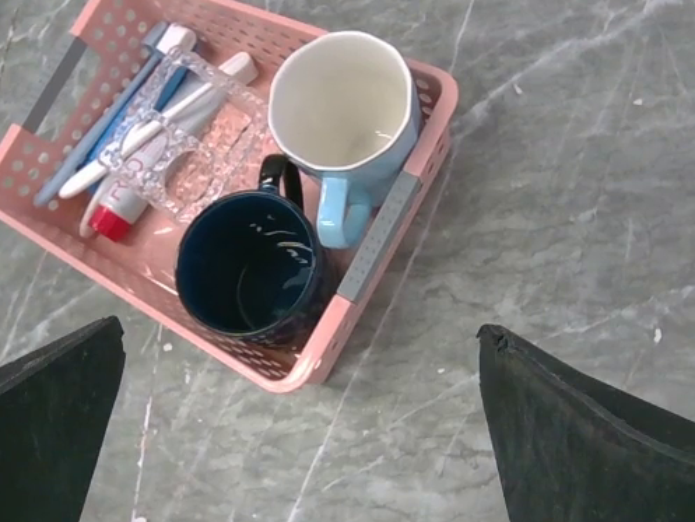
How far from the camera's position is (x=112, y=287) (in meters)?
0.376

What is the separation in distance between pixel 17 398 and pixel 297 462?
32.7cm

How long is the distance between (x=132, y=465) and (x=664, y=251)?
0.387 metres

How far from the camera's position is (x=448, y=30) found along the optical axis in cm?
45.7

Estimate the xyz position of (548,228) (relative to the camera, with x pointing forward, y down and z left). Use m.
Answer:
(0.401, -0.021, -0.130)

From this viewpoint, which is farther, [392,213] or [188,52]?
[188,52]

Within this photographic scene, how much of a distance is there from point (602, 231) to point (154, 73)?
13.91 inches

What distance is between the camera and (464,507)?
37.1 centimetres

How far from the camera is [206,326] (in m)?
0.345

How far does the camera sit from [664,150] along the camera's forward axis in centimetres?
39.4

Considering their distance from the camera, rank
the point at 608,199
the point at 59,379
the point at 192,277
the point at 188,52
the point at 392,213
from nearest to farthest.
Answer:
the point at 59,379 < the point at 392,213 < the point at 192,277 < the point at 608,199 < the point at 188,52

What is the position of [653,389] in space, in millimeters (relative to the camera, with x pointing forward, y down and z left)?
(361, 75, -178)

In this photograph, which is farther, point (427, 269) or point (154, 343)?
point (154, 343)

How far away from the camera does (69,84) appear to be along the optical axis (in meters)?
0.502

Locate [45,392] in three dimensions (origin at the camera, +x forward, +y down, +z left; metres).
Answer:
(0.106, 0.024, 0.055)

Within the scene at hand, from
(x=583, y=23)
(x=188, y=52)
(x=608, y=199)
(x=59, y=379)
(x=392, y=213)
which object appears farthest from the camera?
(x=188, y=52)

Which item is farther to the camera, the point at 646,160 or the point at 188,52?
the point at 188,52

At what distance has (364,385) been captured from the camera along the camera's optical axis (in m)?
0.405

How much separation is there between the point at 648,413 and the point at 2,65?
0.654 m

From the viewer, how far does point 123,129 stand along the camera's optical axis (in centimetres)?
47.3

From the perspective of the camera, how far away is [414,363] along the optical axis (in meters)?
0.400

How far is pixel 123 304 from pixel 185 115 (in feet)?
0.513

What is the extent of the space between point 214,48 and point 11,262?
9.97 inches
